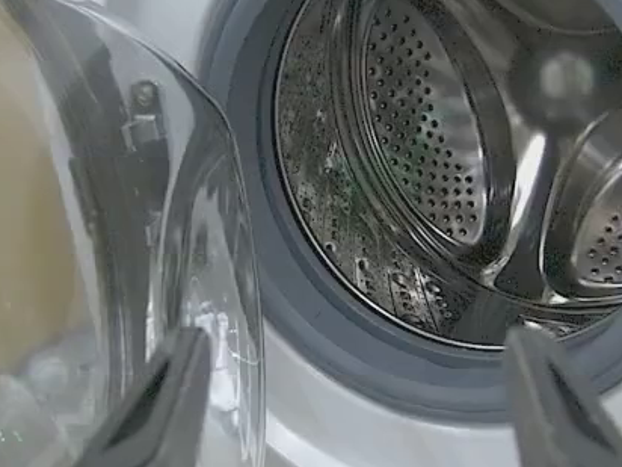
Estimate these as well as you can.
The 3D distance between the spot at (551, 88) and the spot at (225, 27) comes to 41 centimeters.
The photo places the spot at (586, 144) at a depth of 76 centimeters.
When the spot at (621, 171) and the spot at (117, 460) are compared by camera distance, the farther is the spot at (621, 171).
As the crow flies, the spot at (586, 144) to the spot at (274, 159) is 37 centimeters.
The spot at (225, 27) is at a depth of 49 centimeters.
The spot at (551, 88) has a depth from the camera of 77 centimeters.
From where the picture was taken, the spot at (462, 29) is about 79 centimeters away.
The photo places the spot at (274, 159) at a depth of 57 centimeters.
